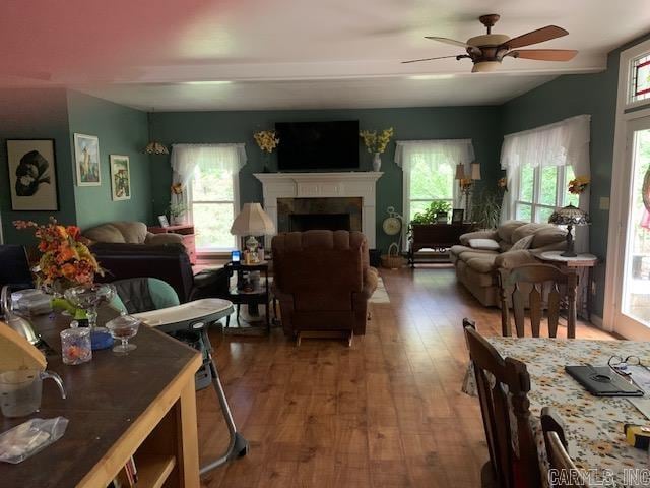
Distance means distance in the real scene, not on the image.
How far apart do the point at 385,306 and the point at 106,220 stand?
13.8 ft

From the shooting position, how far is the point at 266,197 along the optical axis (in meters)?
8.33

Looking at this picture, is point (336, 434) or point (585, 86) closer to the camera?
point (336, 434)

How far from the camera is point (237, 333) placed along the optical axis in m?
4.56

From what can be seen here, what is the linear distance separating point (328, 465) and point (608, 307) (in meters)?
3.31

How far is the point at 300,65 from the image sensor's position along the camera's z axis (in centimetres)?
479

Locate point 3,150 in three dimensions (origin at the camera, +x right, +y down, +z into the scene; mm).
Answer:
(-4021, -1163, 6191)

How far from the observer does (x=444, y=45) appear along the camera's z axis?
423cm

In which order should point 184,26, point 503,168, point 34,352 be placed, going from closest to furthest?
point 34,352
point 184,26
point 503,168

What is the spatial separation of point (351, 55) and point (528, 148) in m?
3.33

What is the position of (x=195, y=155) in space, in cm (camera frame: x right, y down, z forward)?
(-221, -152, 845)

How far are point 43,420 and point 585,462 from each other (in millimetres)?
1325

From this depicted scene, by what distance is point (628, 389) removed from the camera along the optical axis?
1602 millimetres

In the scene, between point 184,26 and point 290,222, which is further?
point 290,222

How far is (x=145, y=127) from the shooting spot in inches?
330

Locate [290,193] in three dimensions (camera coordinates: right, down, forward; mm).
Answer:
(-570, -842, 8289)

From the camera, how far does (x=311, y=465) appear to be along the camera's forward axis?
2512mm

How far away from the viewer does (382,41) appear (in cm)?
408

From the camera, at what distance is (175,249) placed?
424 cm

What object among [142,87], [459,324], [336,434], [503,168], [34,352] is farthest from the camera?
[503,168]

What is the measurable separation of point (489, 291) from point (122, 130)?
5815mm

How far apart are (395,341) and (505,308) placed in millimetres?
1916
